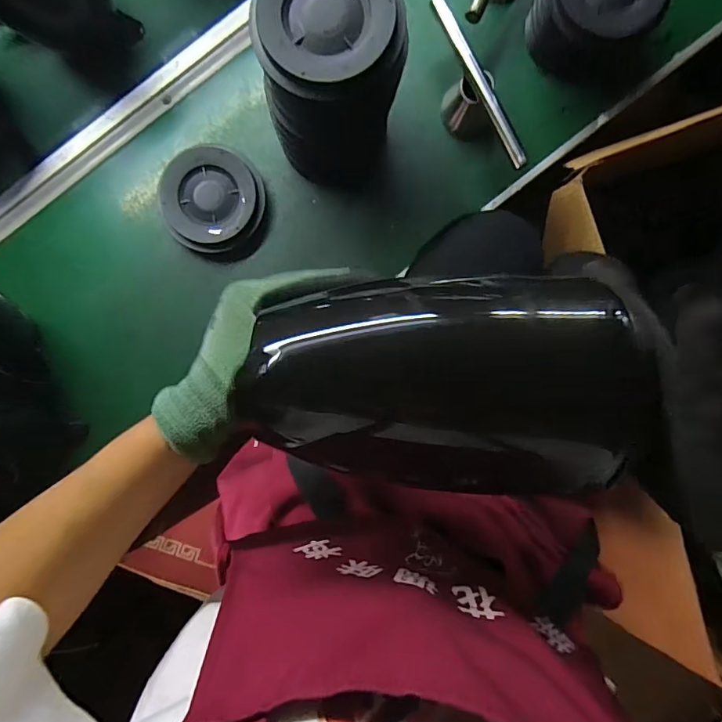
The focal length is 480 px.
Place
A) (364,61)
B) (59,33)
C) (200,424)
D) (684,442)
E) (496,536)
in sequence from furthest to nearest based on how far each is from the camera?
1. (59,33)
2. (496,536)
3. (364,61)
4. (200,424)
5. (684,442)

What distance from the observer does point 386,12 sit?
0.372 meters

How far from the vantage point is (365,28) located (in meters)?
0.374

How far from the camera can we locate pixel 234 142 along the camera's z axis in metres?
0.581

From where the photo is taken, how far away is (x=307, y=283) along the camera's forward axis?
0.986 feet

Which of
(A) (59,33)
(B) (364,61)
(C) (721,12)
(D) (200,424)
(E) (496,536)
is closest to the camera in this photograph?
(D) (200,424)

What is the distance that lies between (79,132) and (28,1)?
13.7 centimetres

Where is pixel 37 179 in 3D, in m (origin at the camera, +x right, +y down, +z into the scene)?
(-0.382, -0.215, 0.570)

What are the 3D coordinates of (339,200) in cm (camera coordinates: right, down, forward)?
(-2.6, -19.6, 58.3)

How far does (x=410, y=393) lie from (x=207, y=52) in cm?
51.1

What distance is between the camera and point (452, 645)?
0.716ft

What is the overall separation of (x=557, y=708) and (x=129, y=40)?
2.397 feet

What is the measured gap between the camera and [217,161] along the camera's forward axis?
0.554 meters

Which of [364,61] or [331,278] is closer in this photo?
[331,278]

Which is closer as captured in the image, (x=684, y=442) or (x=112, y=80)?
(x=684, y=442)

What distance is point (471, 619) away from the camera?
264mm

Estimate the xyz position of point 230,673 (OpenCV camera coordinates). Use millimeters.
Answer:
(-57, 136, 209)

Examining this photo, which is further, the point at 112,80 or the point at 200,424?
the point at 112,80

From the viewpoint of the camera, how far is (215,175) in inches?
22.02

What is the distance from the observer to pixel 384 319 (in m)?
0.320

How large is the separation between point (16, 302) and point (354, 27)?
479mm

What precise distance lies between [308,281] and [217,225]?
1.016 feet

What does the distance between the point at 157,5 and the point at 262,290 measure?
20.26 inches
